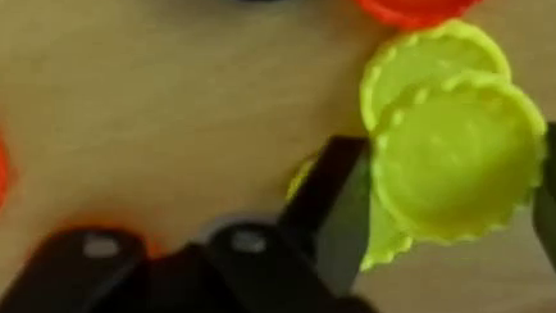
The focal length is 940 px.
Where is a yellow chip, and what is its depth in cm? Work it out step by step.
Pixel: (445, 51)
Endpoints: (360, 94), (495, 42)
Size in the image = sqrt((495 - 360)^2 + (94 - 42)^2) = 145 px
Physical size: about 3.0 cm
Distance from the camera = focal length * physical size / size in the image = 940 * 3.0 / 145 = 19.4 cm
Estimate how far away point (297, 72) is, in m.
0.200
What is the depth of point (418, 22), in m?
0.192
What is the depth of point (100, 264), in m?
0.119
